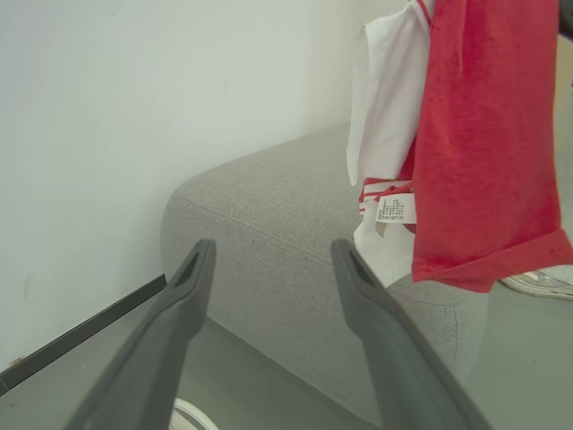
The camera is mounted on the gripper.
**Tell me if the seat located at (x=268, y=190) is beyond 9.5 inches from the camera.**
yes

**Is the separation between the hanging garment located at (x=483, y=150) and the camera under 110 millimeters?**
no

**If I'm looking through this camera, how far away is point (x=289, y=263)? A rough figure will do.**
approximately 41 centimeters

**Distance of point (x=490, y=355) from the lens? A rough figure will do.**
approximately 65 centimeters

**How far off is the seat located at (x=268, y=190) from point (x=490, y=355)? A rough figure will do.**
approximately 62 centimeters

